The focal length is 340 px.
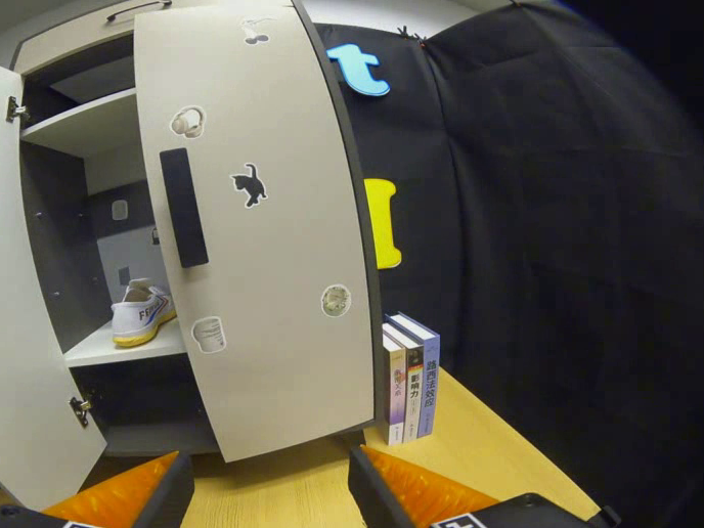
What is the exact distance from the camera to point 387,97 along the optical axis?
38.40 inches

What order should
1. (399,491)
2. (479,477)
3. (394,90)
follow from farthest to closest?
(394,90) → (479,477) → (399,491)

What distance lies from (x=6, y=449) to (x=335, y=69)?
129.0 centimetres

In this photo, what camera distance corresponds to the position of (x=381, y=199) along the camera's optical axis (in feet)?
3.187

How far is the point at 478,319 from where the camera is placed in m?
1.074

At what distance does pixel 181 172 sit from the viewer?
0.301 m

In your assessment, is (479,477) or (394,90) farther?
(394,90)

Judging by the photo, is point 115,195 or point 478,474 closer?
point 478,474

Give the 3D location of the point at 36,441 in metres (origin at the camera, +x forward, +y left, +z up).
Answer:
(0.197, 0.378, -0.244)

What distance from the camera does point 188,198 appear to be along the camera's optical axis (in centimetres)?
30.7

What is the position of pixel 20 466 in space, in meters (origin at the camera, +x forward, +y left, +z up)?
(0.146, 0.361, -0.256)

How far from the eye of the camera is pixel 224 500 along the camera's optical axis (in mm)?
374

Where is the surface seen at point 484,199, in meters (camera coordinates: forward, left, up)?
(1.003, -0.449, 0.251)

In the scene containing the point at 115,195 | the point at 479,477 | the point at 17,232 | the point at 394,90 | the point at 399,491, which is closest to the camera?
the point at 399,491

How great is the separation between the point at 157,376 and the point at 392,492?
73.7 centimetres

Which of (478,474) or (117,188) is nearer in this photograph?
(478,474)

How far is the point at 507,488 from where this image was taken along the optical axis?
14.89 inches

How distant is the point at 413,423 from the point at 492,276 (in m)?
0.643

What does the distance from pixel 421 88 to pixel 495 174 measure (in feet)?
1.470

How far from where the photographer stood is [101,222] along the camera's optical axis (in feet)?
1.843

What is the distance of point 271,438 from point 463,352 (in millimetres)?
903

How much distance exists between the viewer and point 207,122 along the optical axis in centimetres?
32.8

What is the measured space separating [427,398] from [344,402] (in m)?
0.204
